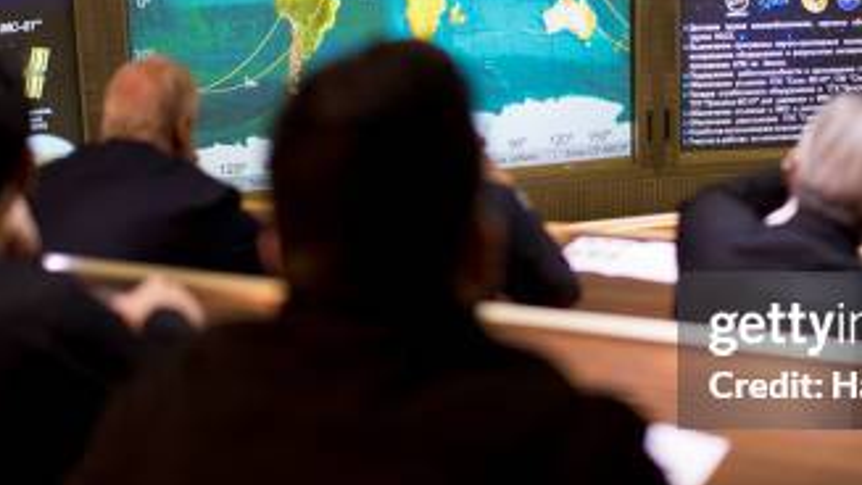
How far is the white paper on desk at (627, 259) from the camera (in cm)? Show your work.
Edge pixels: (563, 253), (676, 263)
True size ≈ 25.2 cm
Size in pixels = √((676 − 563)² + (263 − 253)²) = 113 px
Focal length ≈ 1670 px
Distance from the camera = focal length × true size / size in pixels = 1670 × 25.2 / 113 = 372.4 cm
